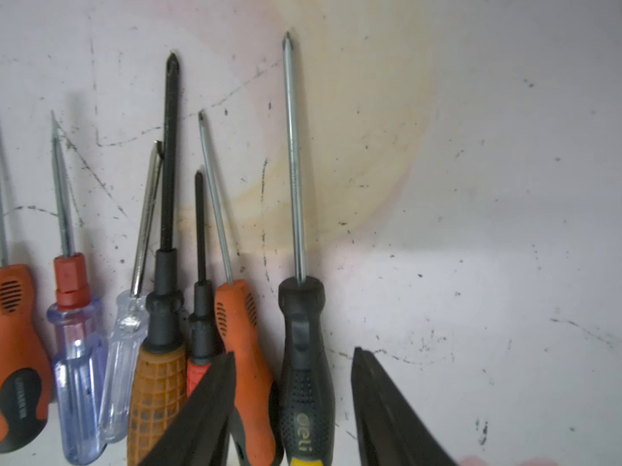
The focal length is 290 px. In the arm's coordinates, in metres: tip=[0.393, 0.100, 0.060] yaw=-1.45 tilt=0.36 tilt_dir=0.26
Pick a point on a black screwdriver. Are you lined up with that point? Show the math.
Black screwdriver: at (304, 353)
Where the gripper would land: (295, 326)
Offset right in the picture ≈ 0.004 m
Offset up in the picture ≈ -0.012 m
Picture right, in the arm's axes = (cos(yaw), sin(yaw)) = (cos(-1.45), sin(-1.45)) = (0.121, -0.993)
Picture up, in the arm's axes = (-sin(yaw), cos(yaw)) = (0.993, 0.121)
Move = offset right × picture right + offset up × picture up = 0.004 × (0.121, -0.993) + (-0.012) × (0.993, 0.121) = (-0.011, -0.005) m
Goal = tip + move = (0.393, 0.100) + (-0.011, -0.005) = (0.382, 0.095) m
Length of the move = √((-0.011)² + (-0.005)²) = 0.012 m
Lined up (within 0.02 m)? 0.012 < 0.02, so yes
